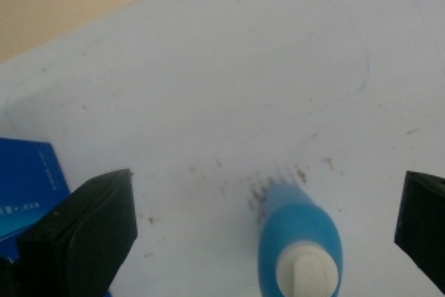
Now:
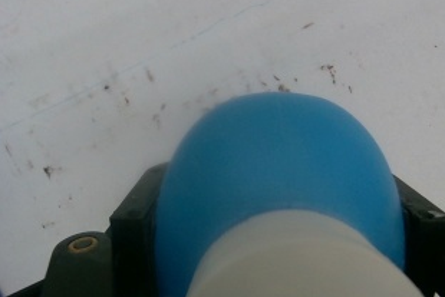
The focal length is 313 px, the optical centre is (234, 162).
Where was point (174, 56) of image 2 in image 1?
[234, 152]
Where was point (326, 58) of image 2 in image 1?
[326, 154]
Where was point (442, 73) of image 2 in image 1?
[399, 164]
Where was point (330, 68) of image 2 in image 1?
[329, 160]
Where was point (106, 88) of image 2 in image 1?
[192, 170]
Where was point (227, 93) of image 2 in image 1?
[266, 174]
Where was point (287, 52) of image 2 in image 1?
[303, 150]
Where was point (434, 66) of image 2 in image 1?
[393, 160]
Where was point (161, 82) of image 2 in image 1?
[225, 167]
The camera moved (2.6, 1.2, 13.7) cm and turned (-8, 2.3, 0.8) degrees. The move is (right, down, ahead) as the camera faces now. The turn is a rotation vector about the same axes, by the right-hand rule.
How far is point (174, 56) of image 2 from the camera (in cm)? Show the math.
Same point in image 1: (234, 152)
Lens distortion: small
With the camera's turn undone = (234, 152) rotated by (8, -2.3, -0.8) degrees = (221, 108)
Parallax in y = 108 - 56 = 52 px
Pixels from centre = 108 - 162 = -54 px
Depth = (focal length * move down - pixels from centre * move ahead) / parallax = (313 * 1.2 - (-54) * 13.7) / 52 = (375.6 - (-739.8)) / 52 = 1115.4 / 52 = 21.5 cm
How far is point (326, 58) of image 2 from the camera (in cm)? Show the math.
Same point in image 1: (326, 154)
Lens distortion: small
With the camera's turn undone = (326, 154) rotated by (8, -2.3, -0.8) degrees = (313, 109)
Parallax in y = 109 - 58 = 51 px
Pixels from centre = 109 - 162 = -53 px
Depth = (focal length * move down - pixels from centre * move ahead) / parallax = (313 * 1.2 - (-53) * 13.7) / 51 = (375.6 - (-726.1)) / 51 = 1101.7 / 51 = 21.6 cm
